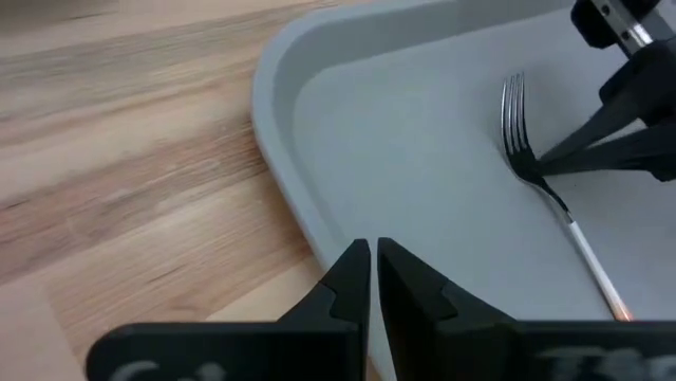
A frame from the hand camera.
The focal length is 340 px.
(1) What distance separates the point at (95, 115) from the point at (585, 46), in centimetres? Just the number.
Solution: 36.0
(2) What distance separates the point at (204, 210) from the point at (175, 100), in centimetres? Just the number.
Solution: 5.3
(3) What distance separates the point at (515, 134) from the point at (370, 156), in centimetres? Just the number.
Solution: 10.6
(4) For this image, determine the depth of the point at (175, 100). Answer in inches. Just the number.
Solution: 6.0
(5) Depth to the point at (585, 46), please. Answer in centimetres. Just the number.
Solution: 29.2
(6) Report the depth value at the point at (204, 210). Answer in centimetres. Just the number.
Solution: 14.2
